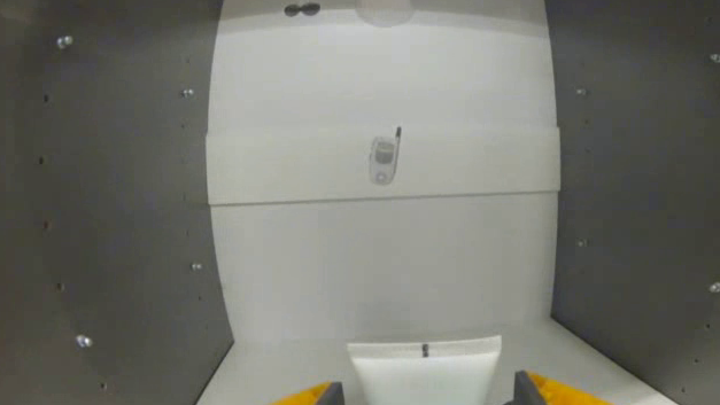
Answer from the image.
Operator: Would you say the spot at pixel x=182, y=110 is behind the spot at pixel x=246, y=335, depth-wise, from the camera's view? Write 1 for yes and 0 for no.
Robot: 0
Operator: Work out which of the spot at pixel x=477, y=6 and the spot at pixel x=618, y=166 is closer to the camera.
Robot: the spot at pixel x=618, y=166
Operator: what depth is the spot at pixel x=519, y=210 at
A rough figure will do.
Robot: approx. 0.36 m
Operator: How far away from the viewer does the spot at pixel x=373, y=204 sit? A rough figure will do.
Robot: approx. 0.36 m
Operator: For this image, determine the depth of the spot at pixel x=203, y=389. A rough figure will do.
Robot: approx. 0.27 m
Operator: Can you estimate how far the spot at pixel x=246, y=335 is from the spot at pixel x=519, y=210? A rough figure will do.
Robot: approx. 0.34 m
